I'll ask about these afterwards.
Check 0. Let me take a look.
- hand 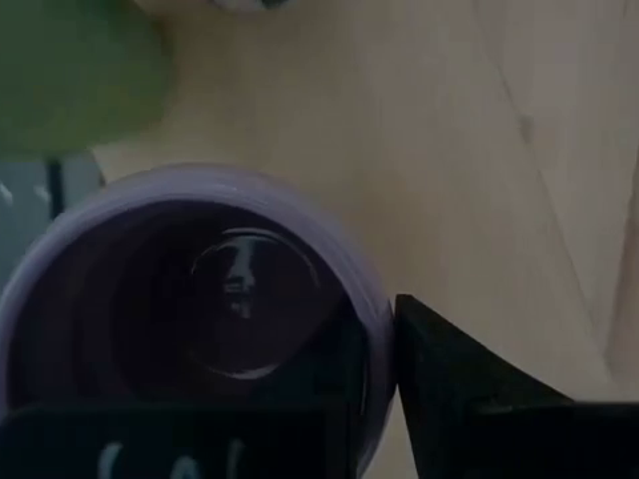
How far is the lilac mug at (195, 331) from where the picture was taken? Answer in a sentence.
Looking through the camera, the lilac mug at (195, 331) is about 14 cm away.
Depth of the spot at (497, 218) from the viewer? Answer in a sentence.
Measured from the camera, the spot at (497, 218) is 17 cm away.
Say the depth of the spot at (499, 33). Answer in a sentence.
Measured from the camera, the spot at (499, 33) is 29 cm away.
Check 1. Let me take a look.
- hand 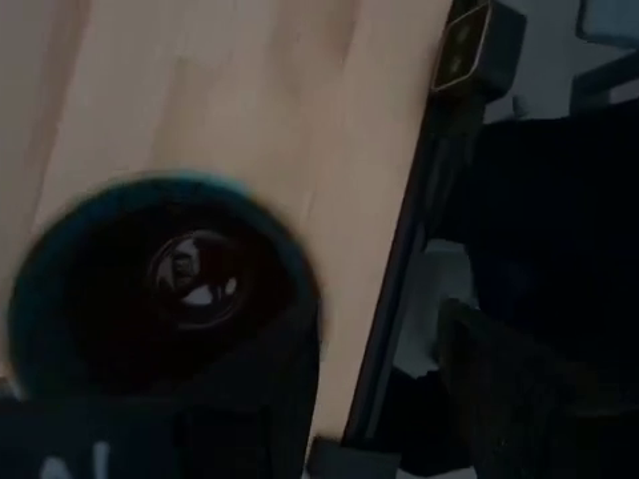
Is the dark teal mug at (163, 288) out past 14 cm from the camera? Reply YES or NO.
YES.
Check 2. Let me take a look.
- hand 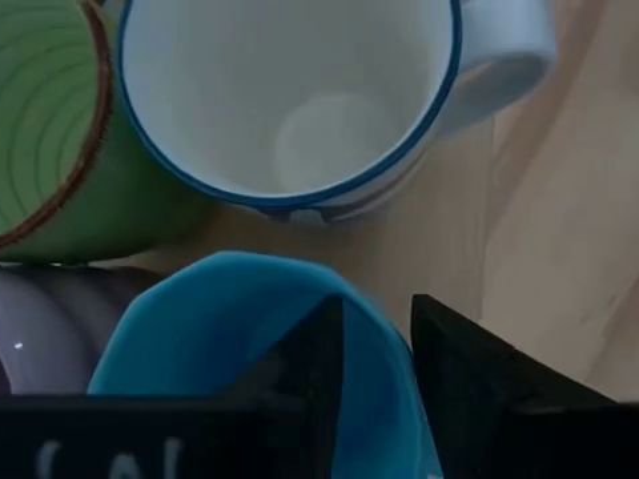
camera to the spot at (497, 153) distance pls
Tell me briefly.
The depth of the spot at (497, 153) is 34 cm.
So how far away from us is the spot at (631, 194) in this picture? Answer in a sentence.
The spot at (631, 194) lies at roughly 31 cm from the camera.
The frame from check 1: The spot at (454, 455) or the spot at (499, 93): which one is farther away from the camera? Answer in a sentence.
As for the spot at (454, 455) and the spot at (499, 93), the farther away is the spot at (454, 455).
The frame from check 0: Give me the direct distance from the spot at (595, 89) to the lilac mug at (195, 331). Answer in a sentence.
The lilac mug at (195, 331) lies at a distance from the spot at (595, 89) of about 29 cm.
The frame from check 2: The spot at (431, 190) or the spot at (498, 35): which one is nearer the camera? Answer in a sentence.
Checking the spot at (431, 190) against the spot at (498, 35), the one with less depth is the spot at (498, 35).
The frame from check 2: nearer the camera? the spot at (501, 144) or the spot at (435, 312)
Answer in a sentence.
Of the two, the spot at (501, 144) and the spot at (435, 312), the one nearest the camera is the spot at (435, 312).
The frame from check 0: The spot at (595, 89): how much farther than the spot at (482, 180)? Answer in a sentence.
With the spot at (482, 180) set to zero depth, the spot at (595, 89) sits at 10 cm.
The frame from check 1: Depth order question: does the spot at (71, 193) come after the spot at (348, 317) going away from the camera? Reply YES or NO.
NO.
